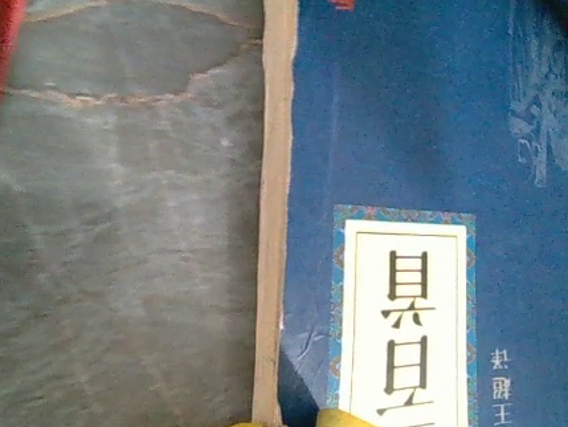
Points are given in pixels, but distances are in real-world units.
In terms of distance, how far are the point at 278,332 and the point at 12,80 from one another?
0.058 meters

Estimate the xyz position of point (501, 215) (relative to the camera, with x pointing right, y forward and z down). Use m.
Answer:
(0.049, 0.116, 0.001)

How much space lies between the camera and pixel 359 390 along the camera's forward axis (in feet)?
0.315

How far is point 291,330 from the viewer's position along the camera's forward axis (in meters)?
0.092

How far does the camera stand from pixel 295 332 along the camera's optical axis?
92 millimetres

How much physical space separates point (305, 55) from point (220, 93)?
0.056ft

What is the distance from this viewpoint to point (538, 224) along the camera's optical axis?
0.121 meters

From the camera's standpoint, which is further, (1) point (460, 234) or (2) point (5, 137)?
(1) point (460, 234)

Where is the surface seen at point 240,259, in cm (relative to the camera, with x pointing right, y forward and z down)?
(-0.8, 9.4, 0.8)

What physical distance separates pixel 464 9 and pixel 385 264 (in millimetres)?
59

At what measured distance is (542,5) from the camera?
0.127m

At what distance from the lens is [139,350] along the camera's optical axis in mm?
85

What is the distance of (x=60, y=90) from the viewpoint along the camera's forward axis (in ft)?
0.272

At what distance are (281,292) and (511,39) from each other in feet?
0.267

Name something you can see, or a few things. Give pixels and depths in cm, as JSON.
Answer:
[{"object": "blue book", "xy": [563, 277], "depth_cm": 12.3}, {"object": "grey table", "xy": [126, 238], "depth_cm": 8.5}]

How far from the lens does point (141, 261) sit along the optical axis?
0.282 ft

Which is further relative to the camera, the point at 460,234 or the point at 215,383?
the point at 460,234
